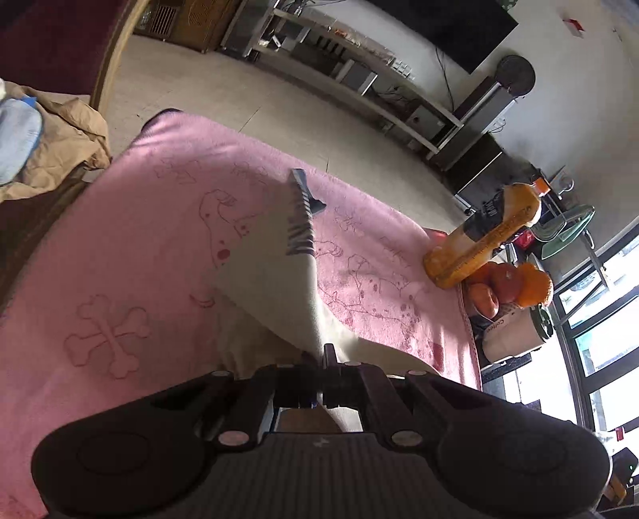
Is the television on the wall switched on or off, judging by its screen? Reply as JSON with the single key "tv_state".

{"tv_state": "off"}

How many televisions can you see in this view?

Just one

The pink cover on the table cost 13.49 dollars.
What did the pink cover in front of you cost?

The pink cover cost 13.49 dollars.

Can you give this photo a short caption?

Gripper holding cloth over a pink-covered table

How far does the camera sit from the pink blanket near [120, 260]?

Roughly 0.276 metres from the viewpoint.

